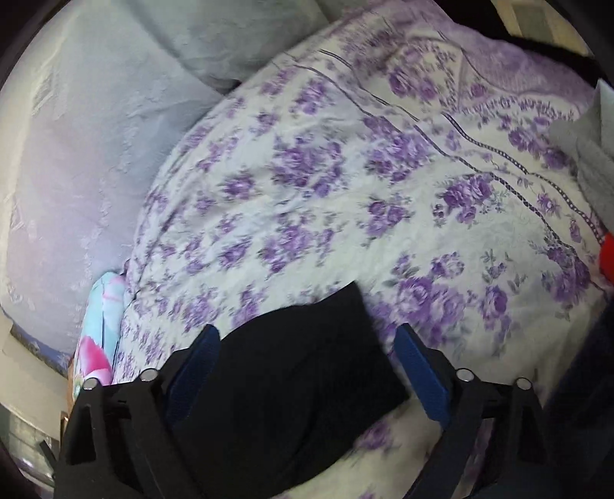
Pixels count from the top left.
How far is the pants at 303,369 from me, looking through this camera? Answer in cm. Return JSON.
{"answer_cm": 14.6}
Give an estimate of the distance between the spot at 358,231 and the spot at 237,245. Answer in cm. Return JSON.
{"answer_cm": 16.8}
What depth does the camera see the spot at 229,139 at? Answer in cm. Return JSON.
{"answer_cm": 29.5}
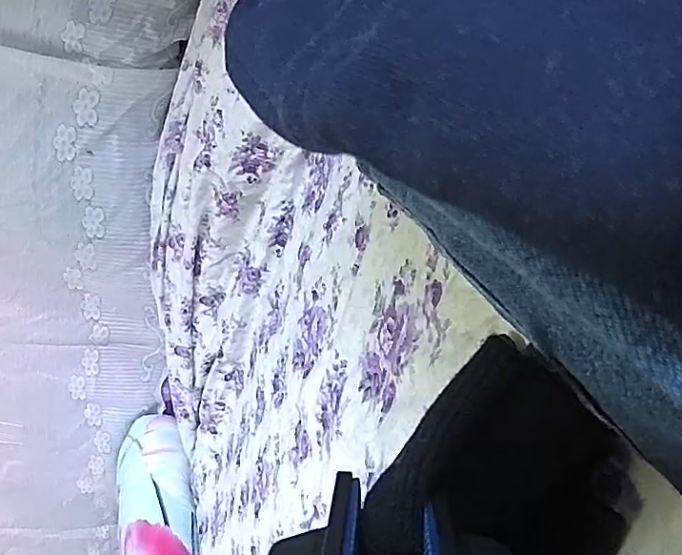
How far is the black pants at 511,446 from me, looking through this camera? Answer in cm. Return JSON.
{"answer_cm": 11.8}
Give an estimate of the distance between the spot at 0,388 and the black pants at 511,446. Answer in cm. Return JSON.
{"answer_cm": 104.0}
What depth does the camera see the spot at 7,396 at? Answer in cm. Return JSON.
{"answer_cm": 92.2}
